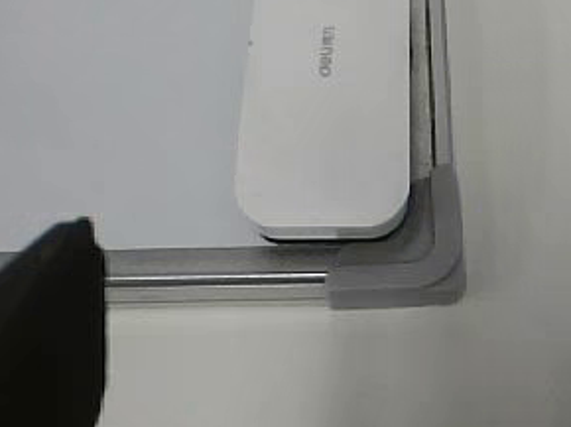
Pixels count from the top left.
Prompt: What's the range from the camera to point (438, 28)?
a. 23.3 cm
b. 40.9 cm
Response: b

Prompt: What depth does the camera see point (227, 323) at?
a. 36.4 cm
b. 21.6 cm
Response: a

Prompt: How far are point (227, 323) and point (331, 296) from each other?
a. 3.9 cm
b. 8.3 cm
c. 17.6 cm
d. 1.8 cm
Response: a

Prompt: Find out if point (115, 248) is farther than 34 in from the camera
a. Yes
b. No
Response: b

